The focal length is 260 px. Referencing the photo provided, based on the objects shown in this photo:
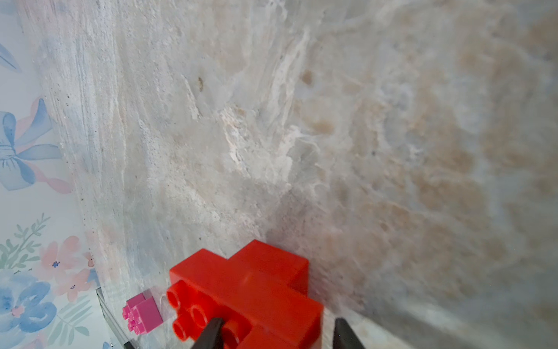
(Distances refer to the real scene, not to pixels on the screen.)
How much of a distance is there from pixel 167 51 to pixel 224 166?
0.074m

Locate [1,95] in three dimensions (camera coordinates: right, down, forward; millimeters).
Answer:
(-510, -134, 482)

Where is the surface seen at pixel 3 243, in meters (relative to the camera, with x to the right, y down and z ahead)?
(-0.536, 0.126, 0.498)

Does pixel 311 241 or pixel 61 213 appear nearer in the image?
pixel 311 241

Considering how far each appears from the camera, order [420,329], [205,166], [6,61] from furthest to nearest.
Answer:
[6,61]
[205,166]
[420,329]

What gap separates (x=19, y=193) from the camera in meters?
0.507

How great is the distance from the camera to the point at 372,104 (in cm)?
8.1

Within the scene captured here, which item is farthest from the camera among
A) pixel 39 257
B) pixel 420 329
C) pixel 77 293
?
pixel 77 293

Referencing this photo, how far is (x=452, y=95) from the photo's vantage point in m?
0.066

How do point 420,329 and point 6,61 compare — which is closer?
point 420,329

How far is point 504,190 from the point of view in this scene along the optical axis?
6.3cm

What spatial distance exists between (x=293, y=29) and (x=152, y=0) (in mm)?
108

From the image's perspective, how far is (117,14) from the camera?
0.616 feet

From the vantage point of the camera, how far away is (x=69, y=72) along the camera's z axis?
0.311 metres

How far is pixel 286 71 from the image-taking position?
0.327 feet

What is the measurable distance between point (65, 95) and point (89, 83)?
0.420 ft

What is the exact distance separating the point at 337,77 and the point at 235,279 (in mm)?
78

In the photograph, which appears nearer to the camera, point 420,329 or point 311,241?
point 420,329

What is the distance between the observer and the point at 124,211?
0.952 ft

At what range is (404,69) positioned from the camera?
0.073 m

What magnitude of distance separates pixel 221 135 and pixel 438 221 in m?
0.104

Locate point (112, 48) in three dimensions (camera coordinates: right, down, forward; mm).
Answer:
(-131, -92, 208)

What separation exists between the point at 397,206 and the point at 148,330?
314 millimetres
